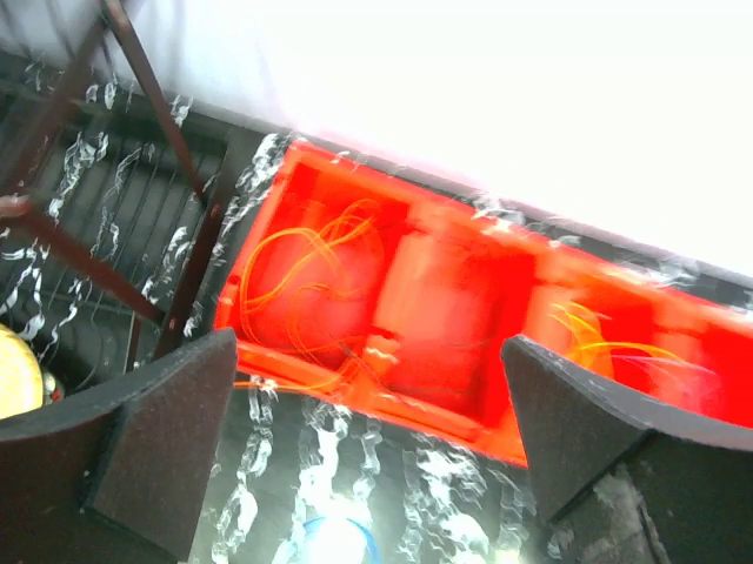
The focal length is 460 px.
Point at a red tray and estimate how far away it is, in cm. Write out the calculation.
Position in the image: (380, 310)
Edges: (454, 440), (535, 234)
Apparent size = √((535 - 454)² + (440 - 234)²) = 221 px
Real size ≈ 17.7 cm
Distance from the camera = focal length × real size / apparent size = 460 × 17.7 / 221 = 36.8 cm
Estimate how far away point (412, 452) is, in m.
0.385
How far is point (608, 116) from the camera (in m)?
0.333
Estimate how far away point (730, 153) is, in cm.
34.0
